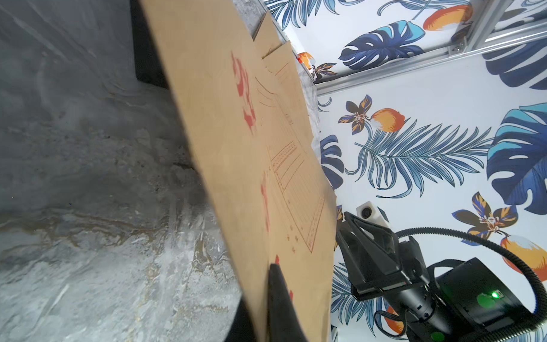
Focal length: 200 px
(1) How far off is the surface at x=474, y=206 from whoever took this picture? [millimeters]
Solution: 526 millimeters.
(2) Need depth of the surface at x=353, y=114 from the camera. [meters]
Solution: 0.683 meters.
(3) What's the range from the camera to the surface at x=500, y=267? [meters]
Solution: 0.495 meters.
